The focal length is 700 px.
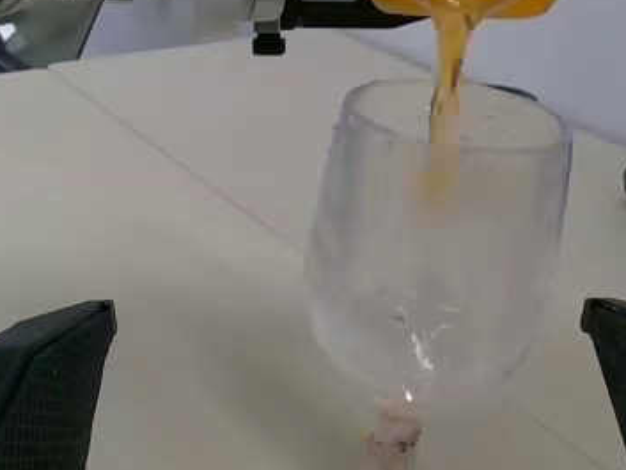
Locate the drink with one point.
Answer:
(444, 78)

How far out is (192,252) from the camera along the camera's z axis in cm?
43.5

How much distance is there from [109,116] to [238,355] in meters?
0.349

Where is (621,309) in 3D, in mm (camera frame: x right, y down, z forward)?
(43, 10, 99)

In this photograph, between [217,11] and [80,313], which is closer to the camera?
[80,313]

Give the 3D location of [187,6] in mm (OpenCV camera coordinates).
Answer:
(-36, -65, 200)

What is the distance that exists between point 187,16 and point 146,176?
0.334m

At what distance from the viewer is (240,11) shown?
209 millimetres

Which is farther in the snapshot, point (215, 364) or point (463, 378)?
point (215, 364)

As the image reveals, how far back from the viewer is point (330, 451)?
0.303 m

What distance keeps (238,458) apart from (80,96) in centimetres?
46.9

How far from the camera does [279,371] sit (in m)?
0.344

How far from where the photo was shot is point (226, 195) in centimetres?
50.4

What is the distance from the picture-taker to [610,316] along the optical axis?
3.94 inches

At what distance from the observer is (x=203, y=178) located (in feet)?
1.725

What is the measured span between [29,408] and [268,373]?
0.906 feet

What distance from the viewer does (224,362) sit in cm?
34.6
